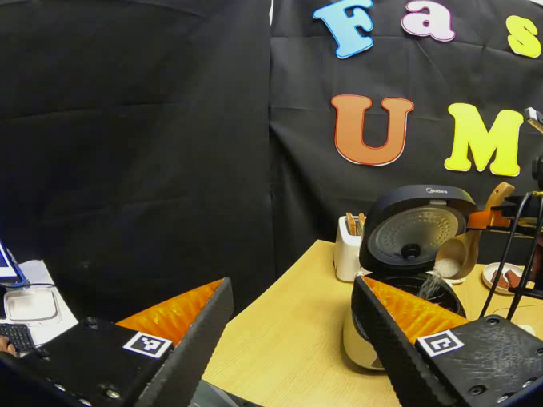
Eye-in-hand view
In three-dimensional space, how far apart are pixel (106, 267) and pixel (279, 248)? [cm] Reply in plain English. They're about 73.6 centimeters apart.
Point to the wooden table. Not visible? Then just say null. (284, 345)
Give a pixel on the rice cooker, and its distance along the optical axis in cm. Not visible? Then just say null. (361, 345), 34.7 centimeters
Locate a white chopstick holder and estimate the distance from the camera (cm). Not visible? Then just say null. (349, 252), 66.2 centimeters
